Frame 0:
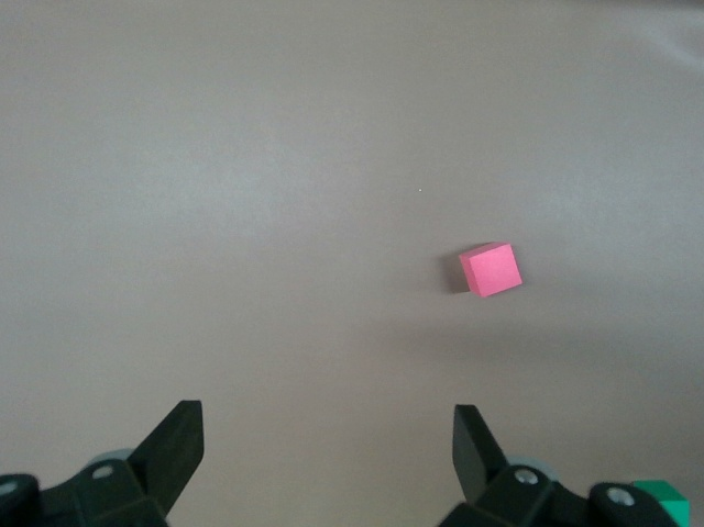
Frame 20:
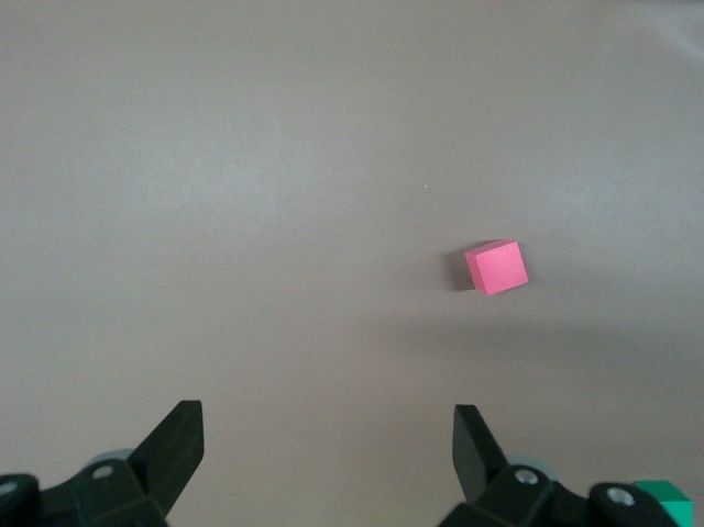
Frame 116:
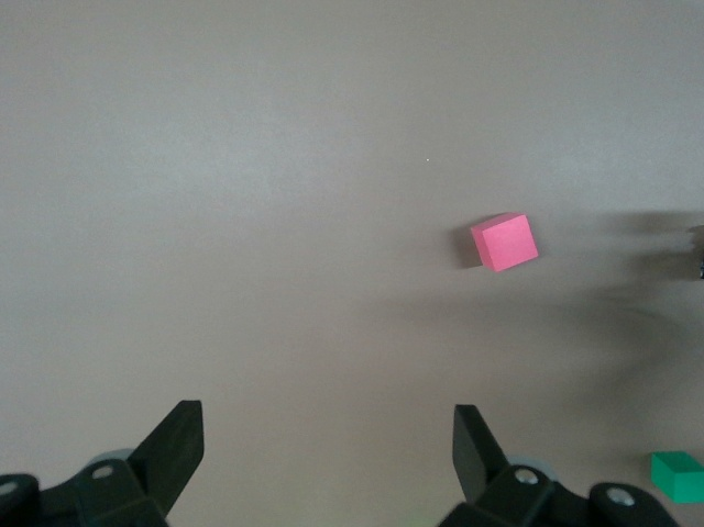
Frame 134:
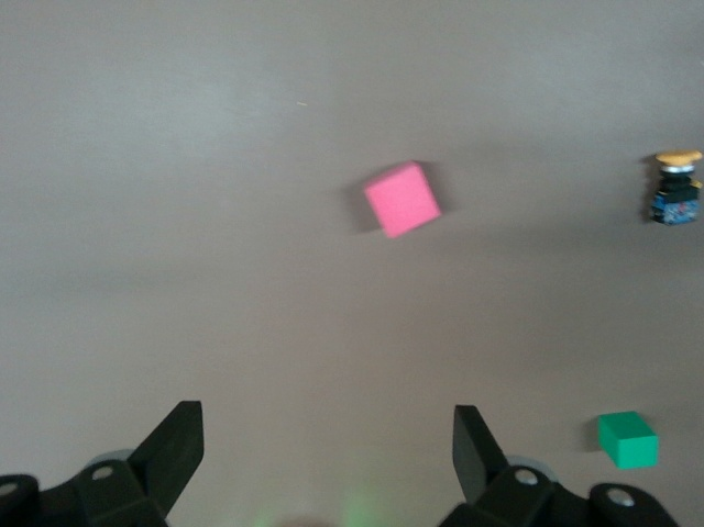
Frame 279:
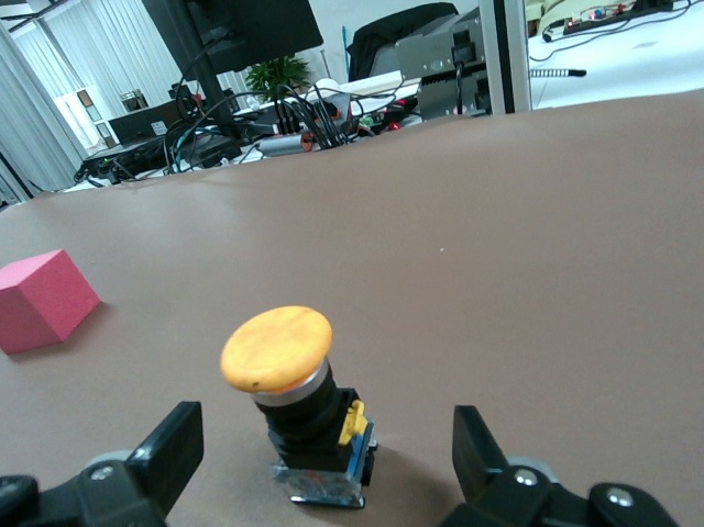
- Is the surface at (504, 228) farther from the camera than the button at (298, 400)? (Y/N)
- Y
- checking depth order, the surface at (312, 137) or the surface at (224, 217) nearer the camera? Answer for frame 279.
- the surface at (224, 217)
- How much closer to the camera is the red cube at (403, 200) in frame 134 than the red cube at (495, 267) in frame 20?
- 13.1 cm
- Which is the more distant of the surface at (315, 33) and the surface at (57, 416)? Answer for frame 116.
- the surface at (57, 416)
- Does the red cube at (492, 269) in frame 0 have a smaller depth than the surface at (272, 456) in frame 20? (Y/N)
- Y
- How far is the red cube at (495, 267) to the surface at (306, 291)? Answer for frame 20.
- 27.6 cm
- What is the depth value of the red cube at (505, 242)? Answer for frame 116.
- 55.3 cm
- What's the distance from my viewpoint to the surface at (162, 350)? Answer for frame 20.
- 66.1 cm
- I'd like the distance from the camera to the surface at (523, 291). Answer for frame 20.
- 64.2 cm
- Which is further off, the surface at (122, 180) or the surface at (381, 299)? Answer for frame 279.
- the surface at (122, 180)
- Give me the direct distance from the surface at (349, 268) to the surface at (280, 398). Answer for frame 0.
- 23.5 cm
